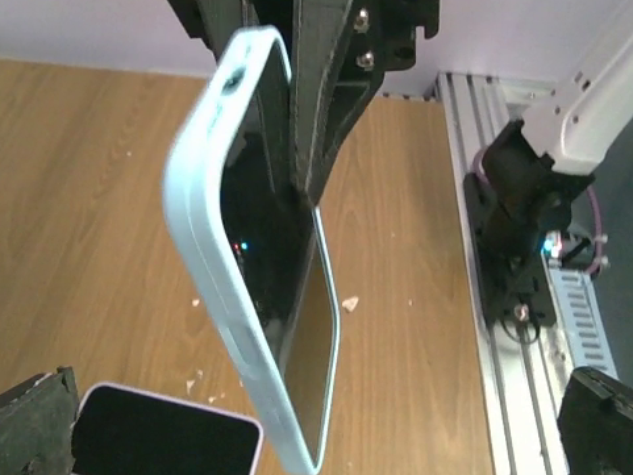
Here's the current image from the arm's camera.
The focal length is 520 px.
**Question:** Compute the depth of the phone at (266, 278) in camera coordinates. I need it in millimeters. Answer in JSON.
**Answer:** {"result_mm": 137}

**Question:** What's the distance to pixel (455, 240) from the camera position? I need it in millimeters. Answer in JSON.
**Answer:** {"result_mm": 571}

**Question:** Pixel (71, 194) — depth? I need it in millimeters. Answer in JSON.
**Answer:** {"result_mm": 565}

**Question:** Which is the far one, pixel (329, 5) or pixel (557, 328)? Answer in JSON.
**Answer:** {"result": "pixel (557, 328)"}

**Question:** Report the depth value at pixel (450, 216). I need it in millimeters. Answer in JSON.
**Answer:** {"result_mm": 592}

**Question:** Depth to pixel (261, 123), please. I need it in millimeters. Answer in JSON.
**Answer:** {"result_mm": 135}

